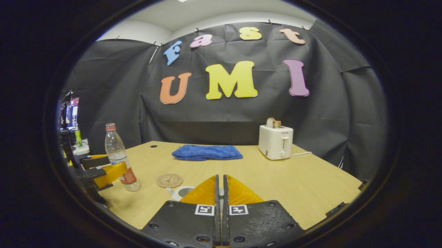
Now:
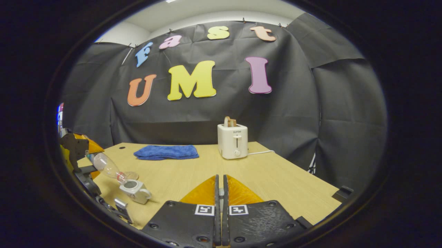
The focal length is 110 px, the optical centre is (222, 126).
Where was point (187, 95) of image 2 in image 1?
[227, 95]
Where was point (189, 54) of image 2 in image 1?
[225, 53]
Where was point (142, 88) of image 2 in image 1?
[177, 86]
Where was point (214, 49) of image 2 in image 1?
[250, 50]
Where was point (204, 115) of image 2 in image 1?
[246, 115]
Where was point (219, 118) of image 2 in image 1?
[261, 119]
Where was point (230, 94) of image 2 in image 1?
[272, 96]
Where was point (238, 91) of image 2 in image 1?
[279, 92]
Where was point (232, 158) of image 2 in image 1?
[277, 159]
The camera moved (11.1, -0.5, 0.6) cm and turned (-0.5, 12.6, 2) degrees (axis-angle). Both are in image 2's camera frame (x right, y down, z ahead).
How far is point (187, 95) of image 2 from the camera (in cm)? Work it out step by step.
In image 1: (227, 95)
Lens distortion: too large to triangulate
Depth by eye ≈ 70.5 cm
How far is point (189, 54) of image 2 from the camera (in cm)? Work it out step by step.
In image 1: (225, 53)
Lens distortion: too large to triangulate
Depth by eye ≈ 67.2 cm
